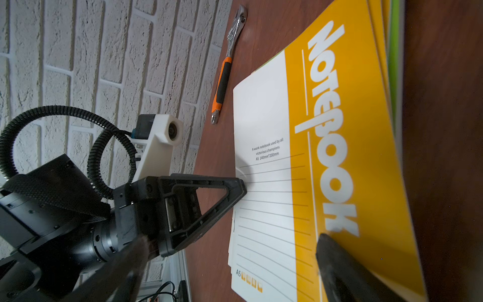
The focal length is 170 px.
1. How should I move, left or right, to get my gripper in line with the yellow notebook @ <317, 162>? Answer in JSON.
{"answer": "right"}
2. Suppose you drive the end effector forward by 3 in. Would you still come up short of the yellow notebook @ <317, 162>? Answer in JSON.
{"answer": false}
